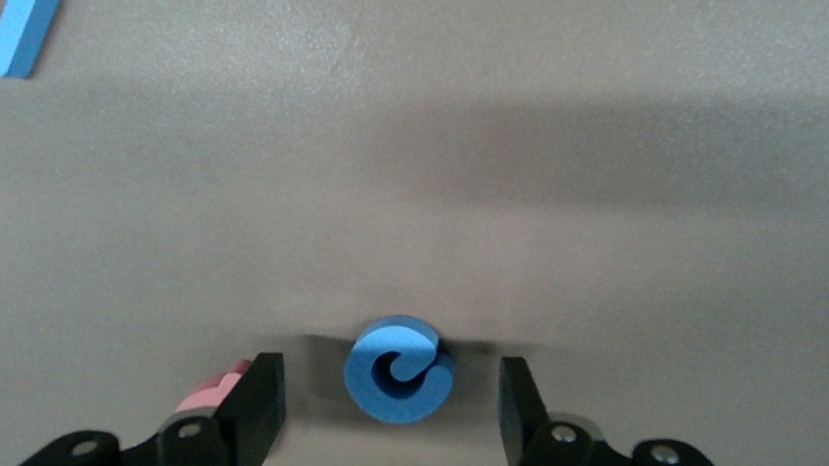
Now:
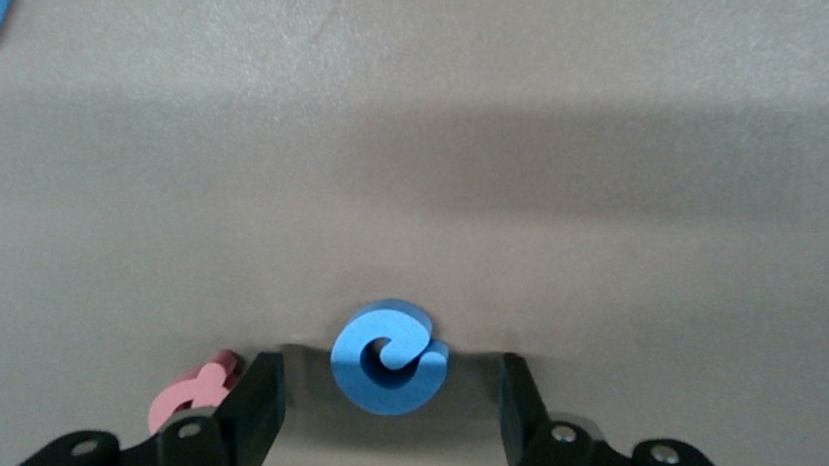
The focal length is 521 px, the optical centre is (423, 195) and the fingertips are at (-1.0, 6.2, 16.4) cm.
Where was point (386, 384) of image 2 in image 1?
[394, 395]
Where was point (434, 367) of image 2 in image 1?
[440, 380]
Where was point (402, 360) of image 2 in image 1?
[410, 373]
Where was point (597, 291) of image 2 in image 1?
[599, 283]
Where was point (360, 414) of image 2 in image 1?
[369, 419]
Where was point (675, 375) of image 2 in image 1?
[674, 365]
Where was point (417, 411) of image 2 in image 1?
[423, 419]
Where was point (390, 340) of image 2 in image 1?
[399, 354]
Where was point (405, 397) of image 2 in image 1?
[412, 406]
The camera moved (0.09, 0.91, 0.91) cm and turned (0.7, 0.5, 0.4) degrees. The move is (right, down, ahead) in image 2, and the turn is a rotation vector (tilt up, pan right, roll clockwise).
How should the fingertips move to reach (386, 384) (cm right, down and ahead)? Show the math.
Match in image 1: (394, 395)
Lens distortion: small
Without the rotation = (394, 395) rotated by (-0.7, -0.5, -0.4) degrees = (391, 403)
Parallax in y = 403 - 384 = 19 px
Pixels from centre = 403 - 195 = 208 px
Depth = (focal length * move down - pixels from centre * move ahead) / parallax = (521 * 0.91 - 208 * 0.91) / 19 = (474.11 - 189.28) / 19 = 284.83 / 19 = 15.0 cm
Right of the camera = (x - centre x) * depth / focal length = (386 - 423) * 15.0 / 521 = -1.1 cm
Down from the camera = (y - centre y) * depth / focal length = (384 - 195) * 15.0 / 521 = 5.4 cm
From the fingertips = (right, down, depth) - fingertips = (-1.1, 5.4, 15.0) - (-1.0, 6.2, 16.4) = (-0.1, -0.8, -1.4) cm
Would closing now pinch that exact spot? yes
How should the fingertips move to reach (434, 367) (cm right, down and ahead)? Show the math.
Match in image 1: (440, 380)
Lens distortion: small
Without the rotation = (440, 380) rotated by (-0.7, -0.5, -0.4) degrees = (437, 387)
Parallax in y = 387 - 367 = 20 px
Pixels from centre = 387 - 195 = 192 px
Depth = (focal length * move down - pixels from centre * move ahead) / parallax = (521 * 0.91 - 192 * 0.91) / 20 = (474.11 - 174.72) / 20 = 299.39 / 20 = 15.0 cm
Right of the camera = (x - centre x) * depth / focal length = (434 - 423) * 15.0 / 521 = 0.3 cm
Down from the camera = (y - centre y) * depth / focal length = (367 - 195) * 15.0 / 521 = 5.0 cm
From the fingertips = (right, down, depth) - fingertips = (0.3, 5.0, 15.0) - (-1.0, 6.2, 16.4) = (1.3, -1.2, -1.4) cm
Would closing now pinch that exact spot? maybe
